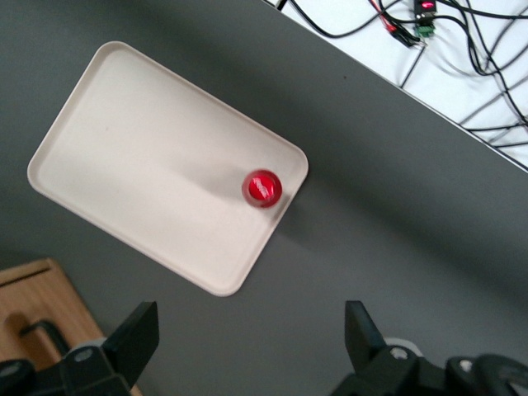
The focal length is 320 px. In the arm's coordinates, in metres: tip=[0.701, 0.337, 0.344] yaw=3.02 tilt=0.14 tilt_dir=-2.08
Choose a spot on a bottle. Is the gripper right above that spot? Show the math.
Bottle: at (262, 187)
Where the gripper would land: (252, 231)
Error right in the picture ≈ 0.014 m
Error up in the picture ≈ 0.066 m
Picture right, in the arm's axes = (cos(yaw), sin(yaw)) = (cos(3.02), sin(3.02)) = (-0.993, 0.121)
Picture up, in the arm's axes = (-sin(yaw), cos(yaw)) = (-0.121, -0.993)
Move = error right · picture right + error up · picture up = 0.014 · (-0.993, 0.121) + 0.066 · (-0.121, -0.993) = (-0.022, -0.064) m
Goal = tip + move = (0.701, 0.337) + (-0.022, -0.064) = (0.679, 0.273) m
Distance to move = √((-0.022)² + (-0.064)²) = 0.068 m
Lined up (within 0.02 m)? 0.068 ≥ 0.02, so no
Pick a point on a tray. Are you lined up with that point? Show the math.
Tray: at (149, 141)
Where the gripper would land: (252, 231)
Error right in the picture ≈ -0.160 m
Error up in the picture ≈ 0.149 m
Picture right, in the arm's axes = (cos(yaw), sin(yaw)) = (cos(3.02), sin(3.02)) = (-0.993, 0.121)
Picture up, in the arm's axes = (-sin(yaw), cos(yaw)) = (-0.121, -0.993)
Move = error right · picture right + error up · picture up = -0.160 · (-0.993, 0.121) + 0.149 · (-0.121, -0.993) = (0.141, -0.167) m
Goal = tip + move = (0.701, 0.337) + (0.141, -0.167) = (0.842, 0.170) m
Distance to move = √(0.141² + (-0.167)²) = 0.219 m
Lined up (within 0.02 m)? 0.219 ≥ 0.02, so no
